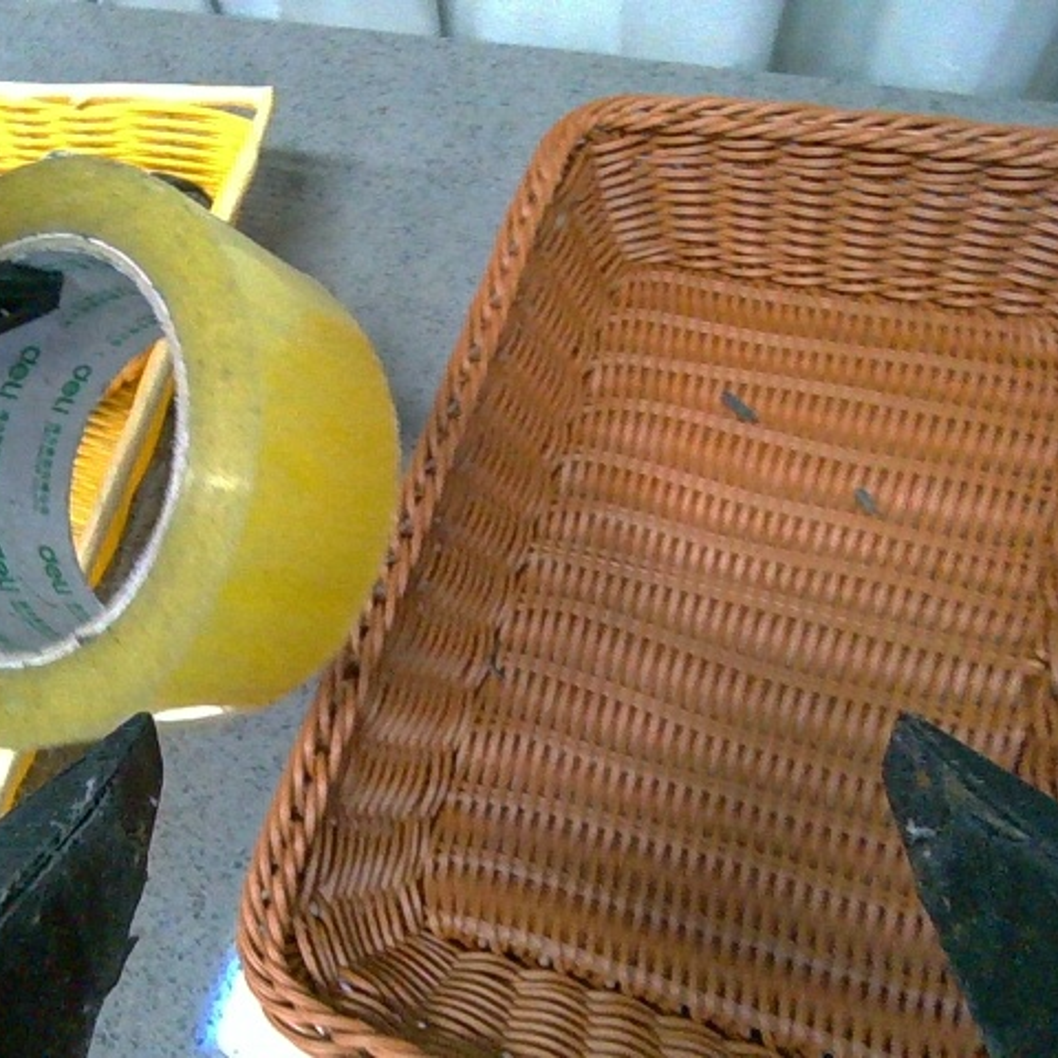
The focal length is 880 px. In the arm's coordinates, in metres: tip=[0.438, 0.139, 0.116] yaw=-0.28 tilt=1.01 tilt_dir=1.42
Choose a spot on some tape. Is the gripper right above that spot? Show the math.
Tape: pixel (230, 488)
Where the gripper would land: (576, 894)
Offset right in the picture ≈ -0.044 m
Offset up in the picture ≈ 0.046 m
Picture right, in the arm's axes = (cos(yaw), sin(yaw)) = (cos(-0.28), sin(-0.28)) = (0.961, -0.276)
Picture up, in the arm's axes = (-sin(yaw), cos(yaw)) = (0.276, 0.961)
Move = offset right · picture right + offset up · picture up = -0.044 · (0.961, -0.276) + 0.046 · (0.276, 0.961) = (-0.030, 0.056) m
Target = tip + move = (0.438, 0.139) + (-0.030, 0.056) = (0.408, 0.195) m
Length of the move = √((-0.030)² + 0.056²) = 0.064 m
Lined up (within 0.02 m)? 0.064 ≥ 0.02, so no
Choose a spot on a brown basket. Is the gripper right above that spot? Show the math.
Brown basket: pixel (389, 662)
Where the gripper would land: (576, 894)
Offset right in the picture ≈ -0.052 m
Offset up in the picture ≈ 0.064 m
Picture right, in the arm's axes = (cos(yaw), sin(yaw)) = (cos(-0.28), sin(-0.28)) = (0.961, -0.276)
Picture up, in the arm's axes = (-sin(yaw), cos(yaw)) = (0.276, 0.961)
Move = offset right · picture right + offset up · picture up = -0.052 · (0.961, -0.276) + 0.064 · (0.276, 0.961) = (-0.032, 0.076) m
Target = tip + move = (0.438, 0.139) + (-0.032, 0.076) = (0.406, 0.215) m
Length of the move = √((-0.032)² + 0.076²) = 0.082 m
Lined up (within 0.02 m)? 0.082 ≥ 0.02, so no
